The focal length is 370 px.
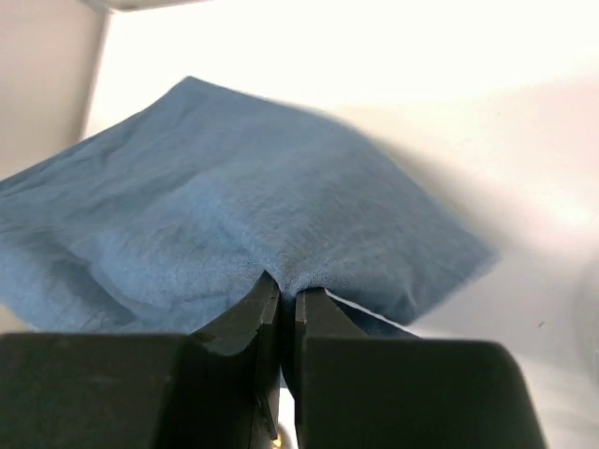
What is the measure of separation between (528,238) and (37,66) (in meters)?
0.767

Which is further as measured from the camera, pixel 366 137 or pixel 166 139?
pixel 166 139

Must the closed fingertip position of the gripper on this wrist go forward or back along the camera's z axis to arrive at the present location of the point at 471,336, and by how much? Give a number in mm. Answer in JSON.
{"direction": "forward", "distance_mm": 201}

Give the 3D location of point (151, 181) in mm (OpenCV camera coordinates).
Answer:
(-177, -46, 413)

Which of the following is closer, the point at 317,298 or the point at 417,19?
the point at 317,298

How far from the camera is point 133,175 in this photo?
1.409ft

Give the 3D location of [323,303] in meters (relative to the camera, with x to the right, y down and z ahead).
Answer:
(0.004, 0.022, 0.098)

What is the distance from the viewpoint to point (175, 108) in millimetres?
514

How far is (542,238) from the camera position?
333 millimetres

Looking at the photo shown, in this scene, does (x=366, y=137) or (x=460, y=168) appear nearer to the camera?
(x=460, y=168)

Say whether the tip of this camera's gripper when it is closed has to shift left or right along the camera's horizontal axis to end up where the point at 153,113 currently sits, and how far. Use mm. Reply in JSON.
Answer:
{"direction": "left", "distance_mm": 215}

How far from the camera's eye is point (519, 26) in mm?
360

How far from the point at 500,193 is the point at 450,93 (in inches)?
4.62

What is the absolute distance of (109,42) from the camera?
2.158 ft

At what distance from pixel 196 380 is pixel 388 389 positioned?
0.073ft

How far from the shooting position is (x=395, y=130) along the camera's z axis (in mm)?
404

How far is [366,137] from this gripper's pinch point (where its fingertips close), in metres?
0.293

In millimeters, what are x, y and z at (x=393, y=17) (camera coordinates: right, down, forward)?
(99, -236, 420)

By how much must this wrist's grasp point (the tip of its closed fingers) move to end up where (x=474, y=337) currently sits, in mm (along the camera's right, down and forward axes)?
(165, 91, 200)

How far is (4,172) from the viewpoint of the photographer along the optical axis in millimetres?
598

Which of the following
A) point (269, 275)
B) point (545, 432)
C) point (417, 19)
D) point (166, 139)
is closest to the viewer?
point (269, 275)

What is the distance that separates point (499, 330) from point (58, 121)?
758 millimetres

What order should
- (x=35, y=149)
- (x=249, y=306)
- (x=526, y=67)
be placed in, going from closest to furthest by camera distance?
(x=249, y=306)
(x=526, y=67)
(x=35, y=149)

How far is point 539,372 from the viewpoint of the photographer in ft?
1.060

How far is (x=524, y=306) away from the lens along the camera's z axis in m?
0.334

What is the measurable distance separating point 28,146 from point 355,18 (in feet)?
1.894

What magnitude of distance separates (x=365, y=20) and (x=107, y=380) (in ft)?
1.591
